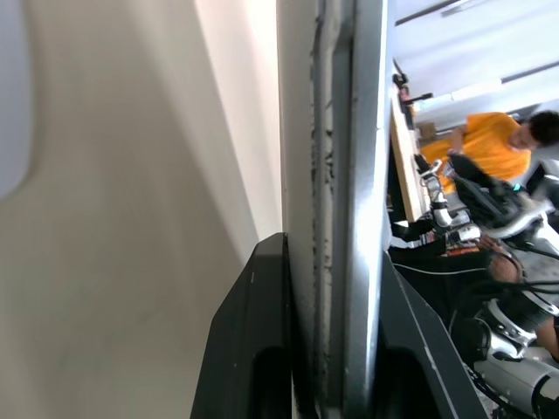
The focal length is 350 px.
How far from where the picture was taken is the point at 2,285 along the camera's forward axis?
10.2 centimetres

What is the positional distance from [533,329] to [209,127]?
0.497 m

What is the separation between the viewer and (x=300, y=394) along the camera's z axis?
0.066 meters

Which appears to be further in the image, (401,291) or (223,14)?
(223,14)

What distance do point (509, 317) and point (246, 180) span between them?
0.443 metres

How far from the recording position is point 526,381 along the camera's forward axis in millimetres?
412

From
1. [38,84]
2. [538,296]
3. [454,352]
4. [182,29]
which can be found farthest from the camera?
[538,296]

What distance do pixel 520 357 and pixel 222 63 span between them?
504mm

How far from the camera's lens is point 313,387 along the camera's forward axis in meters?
0.064

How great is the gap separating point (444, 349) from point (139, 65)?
184 millimetres

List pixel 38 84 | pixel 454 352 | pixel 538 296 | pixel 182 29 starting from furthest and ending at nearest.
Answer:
pixel 538 296 → pixel 182 29 → pixel 38 84 → pixel 454 352

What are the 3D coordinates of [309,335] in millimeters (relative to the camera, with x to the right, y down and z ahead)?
(5, 23, 62)

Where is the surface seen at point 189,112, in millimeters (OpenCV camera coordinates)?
(-54, -57, 200)

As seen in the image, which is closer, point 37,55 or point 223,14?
point 37,55

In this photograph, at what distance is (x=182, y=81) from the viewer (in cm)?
20.2

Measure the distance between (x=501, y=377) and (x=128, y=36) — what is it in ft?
1.745

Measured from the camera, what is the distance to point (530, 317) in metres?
0.456

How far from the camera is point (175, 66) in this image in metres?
0.201

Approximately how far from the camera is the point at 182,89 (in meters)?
0.200

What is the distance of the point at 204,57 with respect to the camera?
231 millimetres

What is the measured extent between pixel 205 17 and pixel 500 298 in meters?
0.511

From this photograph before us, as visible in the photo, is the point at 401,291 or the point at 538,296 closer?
the point at 401,291

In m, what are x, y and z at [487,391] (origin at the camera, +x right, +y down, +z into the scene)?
(0.261, 0.230, 0.432)
